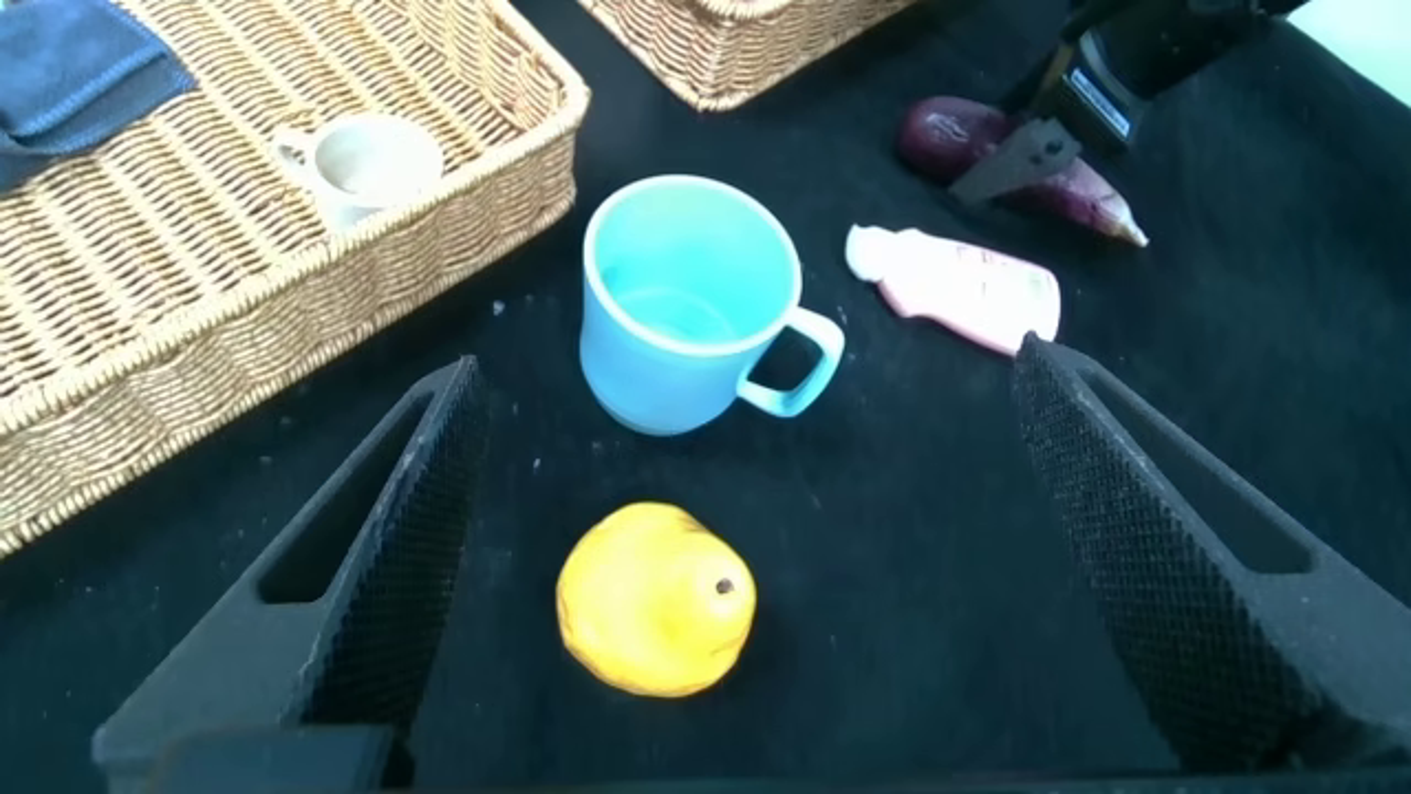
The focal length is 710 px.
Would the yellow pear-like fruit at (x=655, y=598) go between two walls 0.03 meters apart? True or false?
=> false
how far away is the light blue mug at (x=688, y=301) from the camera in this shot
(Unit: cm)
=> It's about 33.3 centimeters away.
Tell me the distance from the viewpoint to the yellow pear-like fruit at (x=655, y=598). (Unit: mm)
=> The camera is 233 millimeters from the yellow pear-like fruit at (x=655, y=598).
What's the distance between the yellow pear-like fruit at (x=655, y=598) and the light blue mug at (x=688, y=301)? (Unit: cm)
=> ~14.9 centimeters
